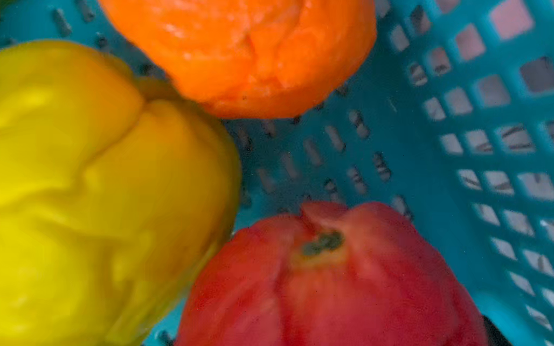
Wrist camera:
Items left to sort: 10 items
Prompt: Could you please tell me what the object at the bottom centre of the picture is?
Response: It is a rounded red item that looks like a fruit, with a small greenish stem area on top.

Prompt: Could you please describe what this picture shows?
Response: The picture shows a close-up of a yellow, an orange and a red piece of what looks like fruit or vegetables in a teal plastic basket with holes in it.

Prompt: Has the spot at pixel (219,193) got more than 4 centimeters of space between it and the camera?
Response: yes

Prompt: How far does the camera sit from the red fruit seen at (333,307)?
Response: It's 6.4 centimeters away.

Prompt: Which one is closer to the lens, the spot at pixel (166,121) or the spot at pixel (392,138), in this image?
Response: It's the spot at pixel (166,121).

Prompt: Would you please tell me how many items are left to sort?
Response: There are 10 items left to sort.

